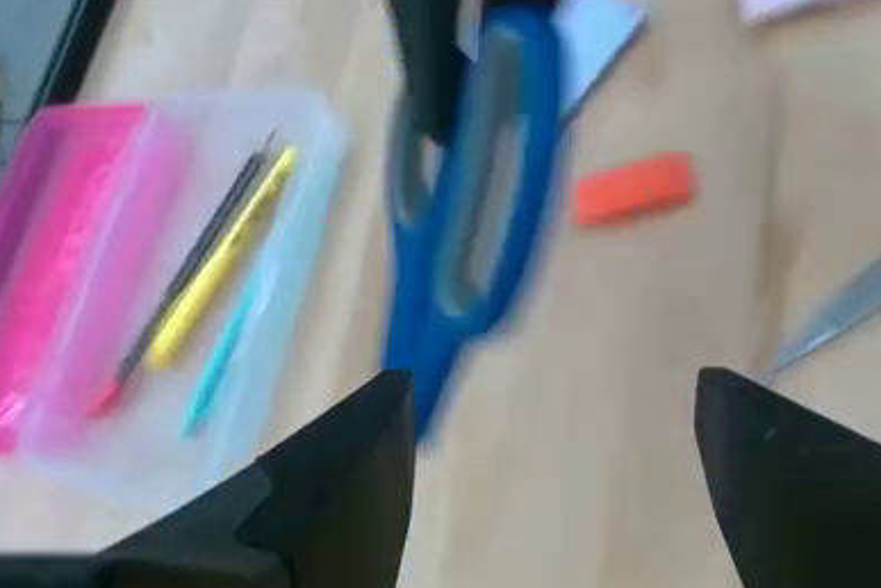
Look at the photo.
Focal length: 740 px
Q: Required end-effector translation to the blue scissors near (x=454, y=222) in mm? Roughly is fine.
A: Move the gripper 18 mm to the left, 13 mm up and 53 mm forward.
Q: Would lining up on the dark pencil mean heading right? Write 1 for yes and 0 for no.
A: 0
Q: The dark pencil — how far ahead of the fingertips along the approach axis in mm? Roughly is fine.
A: 308 mm forward.
